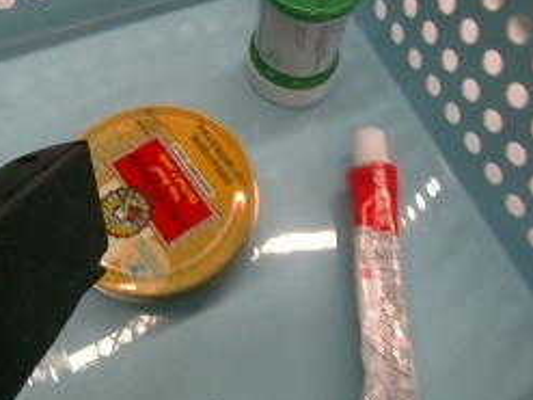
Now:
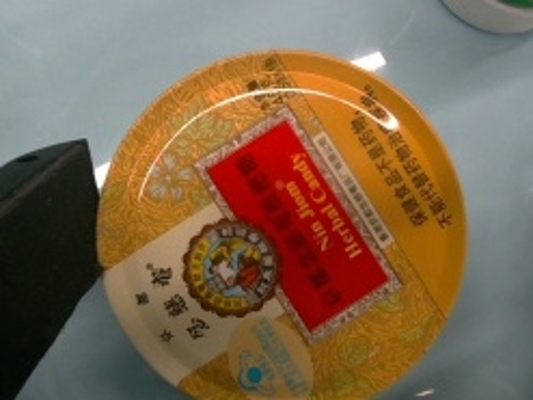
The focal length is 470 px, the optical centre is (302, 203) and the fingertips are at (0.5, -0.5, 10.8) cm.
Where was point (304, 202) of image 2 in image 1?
[165, 177]
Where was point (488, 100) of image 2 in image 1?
[290, 141]
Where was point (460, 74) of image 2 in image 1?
[272, 128]
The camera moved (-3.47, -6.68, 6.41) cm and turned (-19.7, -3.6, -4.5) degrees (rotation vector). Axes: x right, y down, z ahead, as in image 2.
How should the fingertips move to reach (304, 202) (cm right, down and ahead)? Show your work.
In image 1: (165, 177)
Lens distortion: small
With the camera's turn undone = (165, 177) rotated by (19.7, 3.6, 4.5) degrees = (196, -4)
Disparity in y = -4 − 202 = -206 px
Pixels from centre = -4 − 203 = -207 px
Depth = (focal length × move down − pixels from centre × move ahead) / disparity = (470 × (-6.68) − (-207) × 6.41) / (-206) = (-3139.6 − (-1326.87)) / (-206) = -1812.73 / (-206) = 8.8 cm
Right of the camera = (x − centre x) × depth / focal length = (304 − 302) × 8.8 / 470 = 0.0 cm
Down from the camera = (y − centre y) × depth / focal length = (202 − 203) × 8.8 / 470 = 0.0 cm
From the fingertips = (right, down, depth) − fingertips = (0.0, 0.0, 8.8) − (0.5, -0.5, 10.8) = (-0.5, 0.5, -2.0) cm
Is that point where the fingertips would close? yes
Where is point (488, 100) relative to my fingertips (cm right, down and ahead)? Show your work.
In image 1: (290, 141)
Lens distortion: small
With the camera's turn undone = (290, 141) rotated by (19.7, 3.6, 4.5) degrees = (333, -38)
Disparity in x = 333 − 488 = -155 px
Pixels from centre = 333 − 302 = 31 px
Depth = (focal length × move right − pixels from centre × move ahead) / disparity = (470 × (-3.47) − 31 × 6.41) / (-155) = (-1630.9 − 198.71) / (-155) = -1829.61 / (-155) = 11.8 cm
Right of the camera = (x − centre x) × depth / focal length = (488 − 302) × 11.8 / 470 = 4.7 cm
Down from the camera = (y − centre y) × depth / focal length = (100 − 203) × 11.8 / 470 = -2.6 cm
From the fingertips = (right, down, depth) − fingertips = (4.7, -2.6, 11.8) − (0.5, -0.5, 10.8) = (4.2, -2.1, 1.0) cm
Is that point where the fingertips would close? no
